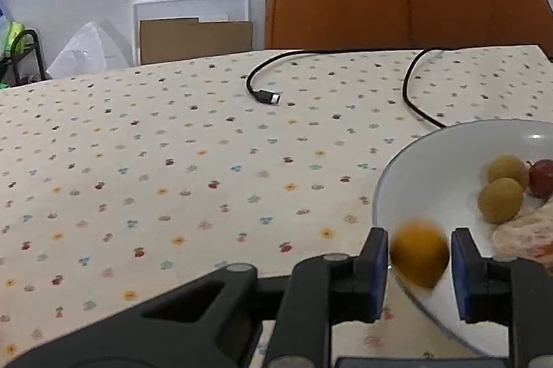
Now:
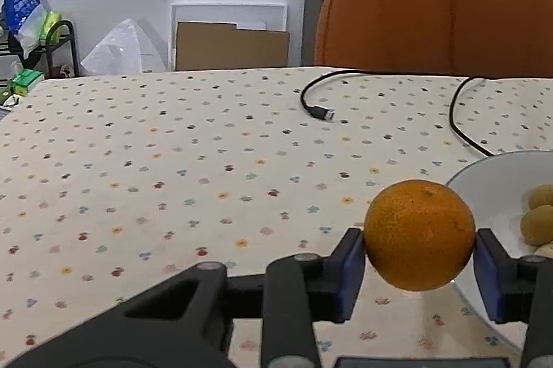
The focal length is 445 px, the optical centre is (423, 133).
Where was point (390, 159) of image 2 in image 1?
[338, 140]
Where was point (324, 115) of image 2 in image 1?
[270, 99]
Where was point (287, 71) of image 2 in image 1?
[235, 57]
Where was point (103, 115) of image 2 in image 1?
[51, 119]
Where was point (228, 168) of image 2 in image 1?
[169, 162]
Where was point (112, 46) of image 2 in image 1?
[76, 51]
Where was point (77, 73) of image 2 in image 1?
[44, 82]
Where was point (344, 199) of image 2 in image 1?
[287, 185]
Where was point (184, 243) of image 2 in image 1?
[122, 244]
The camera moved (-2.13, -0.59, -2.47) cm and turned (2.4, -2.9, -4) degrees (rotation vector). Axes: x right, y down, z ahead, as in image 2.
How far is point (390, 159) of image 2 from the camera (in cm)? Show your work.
Same point in image 1: (338, 140)
Lens distortion: small
With the camera's turn undone = (338, 140) rotated by (-2.4, 2.9, 4) degrees = (360, 153)
Parallax in x = 360 - 390 = -30 px
Pixels from centre = 360 - 423 = -63 px
Depth = (focal length × move right - pixels from centre × move ahead) / parallax = (445 × (-2.13) - (-63) × (-2.47)) / (-30) = (-947.85 - 155.61) / (-30) = -1103.46 / (-30) = 36.8 cm
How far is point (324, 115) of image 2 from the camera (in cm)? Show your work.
Same point in image 1: (270, 99)
Lens distortion: too large to triangulate
Depth by eye ≈ 40.4 cm
